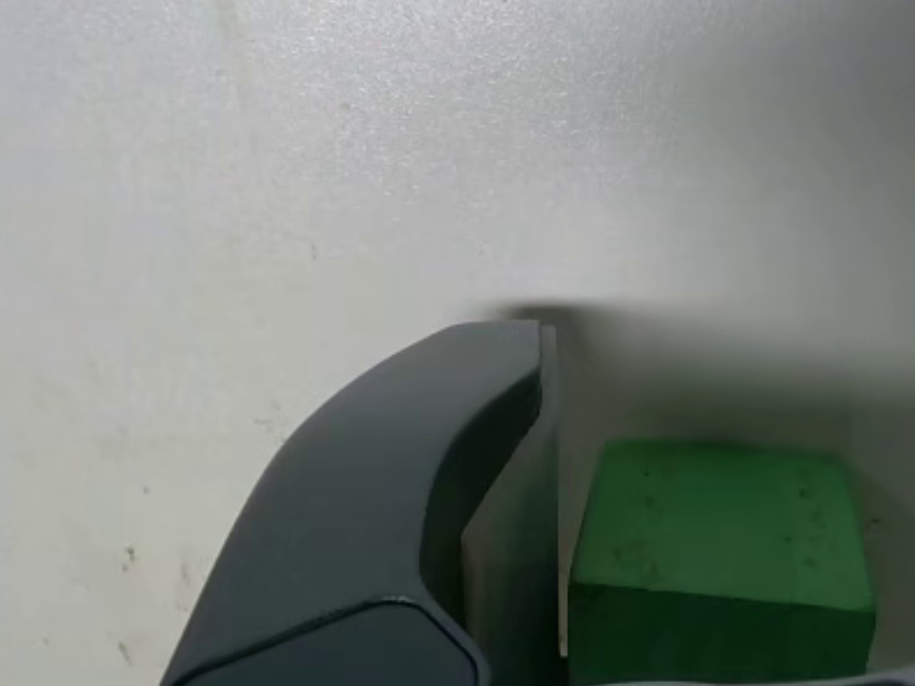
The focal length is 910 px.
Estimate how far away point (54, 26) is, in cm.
13.4
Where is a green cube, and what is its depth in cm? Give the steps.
Pixel: (719, 566)
Edges: (575, 563), (862, 563)
Size in the image = 862 − 575 = 287 px
Actual size ≈ 3.7 cm
Distance = focal length × actual size ÷ size in the image = 910 × 3.7 ÷ 287 = 11.7 cm
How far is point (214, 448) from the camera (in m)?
0.169
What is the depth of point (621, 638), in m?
0.119
